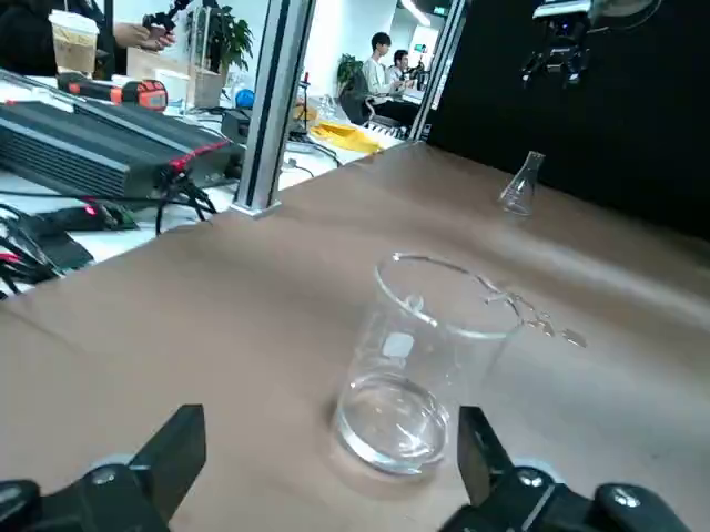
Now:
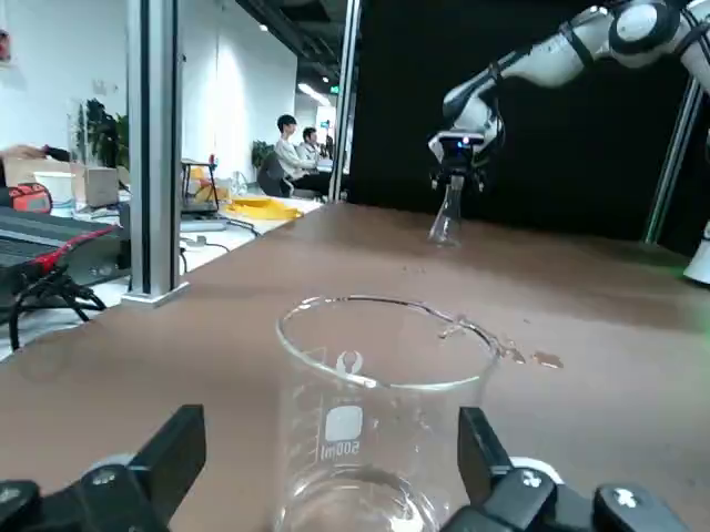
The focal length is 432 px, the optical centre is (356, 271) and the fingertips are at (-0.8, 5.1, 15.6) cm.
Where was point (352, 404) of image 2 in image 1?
[408, 333]
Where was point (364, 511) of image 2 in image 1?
[399, 406]
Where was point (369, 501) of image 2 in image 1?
[404, 401]
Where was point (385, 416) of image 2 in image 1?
[435, 349]
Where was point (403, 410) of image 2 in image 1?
[446, 346]
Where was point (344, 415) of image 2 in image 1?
[400, 339]
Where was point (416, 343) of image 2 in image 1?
[466, 301]
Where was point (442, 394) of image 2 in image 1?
[475, 341]
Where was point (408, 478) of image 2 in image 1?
[435, 393]
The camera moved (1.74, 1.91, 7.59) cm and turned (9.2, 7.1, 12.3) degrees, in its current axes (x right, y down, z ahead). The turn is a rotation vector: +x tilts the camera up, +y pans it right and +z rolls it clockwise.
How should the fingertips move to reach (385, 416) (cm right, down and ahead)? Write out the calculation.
Same point in image 1: (435, 349)
Lens distortion: small
Corrected for the turn = (435, 349) rotated by (-9.2, -7.1, -12.3) degrees = (406, 407)
Parallax in x = 406 − 385 = 21 px
Pixels from centre = 406 − 356 = 50 px
Depth = (focal length × move right − pixels from centre × move ahead) ÷ parallax = (432 × 1.74 − 50 × 7.59) ÷ 21 = (751.68 − 379.5) ÷ 21 = 372.18 ÷ 21 = 17.7 cm
Right of the camera = (x − centre x) × depth ÷ focal length = (385 − 356) × 17.7 ÷ 432 = 1.2 cm
Down from the camera = (y − centre y) × depth ÷ focal length = (416 − 271) × 17.7 ÷ 432 = 5.9 cm
From the fingertips = (right, down, depth) − fingertips = (1.2, 5.9, 17.7) − (-0.8, 5.1, 15.6) = (2.0, 0.8, 2.1) cm
Between the fingers? no
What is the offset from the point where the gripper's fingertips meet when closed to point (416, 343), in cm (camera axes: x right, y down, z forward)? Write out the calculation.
Same point in image 1: (466, 301)
Lens distortion: small
Corrected for the turn = (466, 301) rotated by (-9.2, -7.1, -12.3) degrees = (424, 351)
Parallax in x = 424 − 416 = 8 px, too small to triangulate
Depth ≈ 23.4 cm
Right of the camera = (x − centre x) × depth ÷ focal length = (416 − 356) × 23.4 ÷ 432 = 3.2 cm
Down from the camera = (y − centre y) × depth ÷ focal length = (343 − 271) × 23.4 ÷ 432 = 3.9 cm
From the fingertips = (right, down, depth) − fingertips = (3.2, 3.9, 23.4) − (-0.8, 5.1, 15.6) = (4.0, -1.2, 7.8) cm
Between the fingers? no
